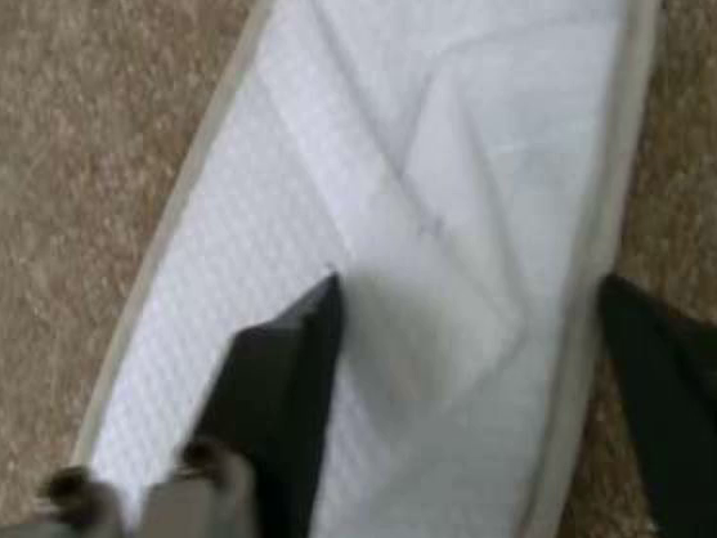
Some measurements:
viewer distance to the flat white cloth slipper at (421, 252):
5.3 in
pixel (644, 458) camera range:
3.9 in
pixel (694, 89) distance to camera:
4.9 in
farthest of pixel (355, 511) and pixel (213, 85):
pixel (213, 85)
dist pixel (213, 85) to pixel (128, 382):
2.5 in
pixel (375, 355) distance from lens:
5.3 in
